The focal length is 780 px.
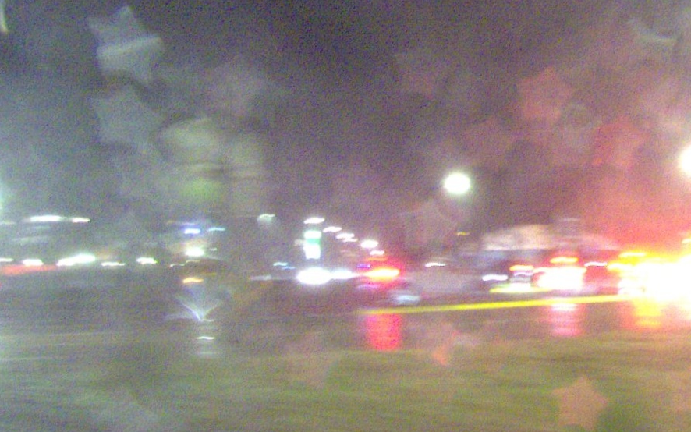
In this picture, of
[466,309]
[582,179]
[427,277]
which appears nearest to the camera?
[466,309]

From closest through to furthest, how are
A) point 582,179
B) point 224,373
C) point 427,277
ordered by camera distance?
point 224,373
point 427,277
point 582,179

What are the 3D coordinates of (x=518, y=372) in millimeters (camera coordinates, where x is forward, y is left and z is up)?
(8189, -1865, -1648)

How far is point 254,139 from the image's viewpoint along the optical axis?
10083mm

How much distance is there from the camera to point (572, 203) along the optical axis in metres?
75.8

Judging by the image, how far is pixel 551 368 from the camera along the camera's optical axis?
8451 millimetres

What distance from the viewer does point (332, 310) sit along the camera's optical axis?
73.6 feet

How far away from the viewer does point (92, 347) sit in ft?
48.9

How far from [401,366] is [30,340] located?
10.0 meters

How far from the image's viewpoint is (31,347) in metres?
15.3

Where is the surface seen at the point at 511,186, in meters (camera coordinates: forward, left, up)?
(47.35, -10.23, 1.80)

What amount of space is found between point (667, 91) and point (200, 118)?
26.4 feet

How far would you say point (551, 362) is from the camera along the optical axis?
904cm

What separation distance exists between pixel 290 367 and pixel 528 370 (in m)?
2.90

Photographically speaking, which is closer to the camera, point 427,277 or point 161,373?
point 161,373

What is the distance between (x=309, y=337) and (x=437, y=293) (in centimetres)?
865

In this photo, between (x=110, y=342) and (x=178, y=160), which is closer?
(x=178, y=160)

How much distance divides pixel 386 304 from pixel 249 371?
38.7ft

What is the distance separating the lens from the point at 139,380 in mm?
9142

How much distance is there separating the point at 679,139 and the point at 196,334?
33.3 ft

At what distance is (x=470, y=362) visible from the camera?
9480mm

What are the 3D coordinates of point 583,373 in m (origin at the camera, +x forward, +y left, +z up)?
(8.05, -2.56, -1.65)

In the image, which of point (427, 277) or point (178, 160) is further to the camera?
point (427, 277)
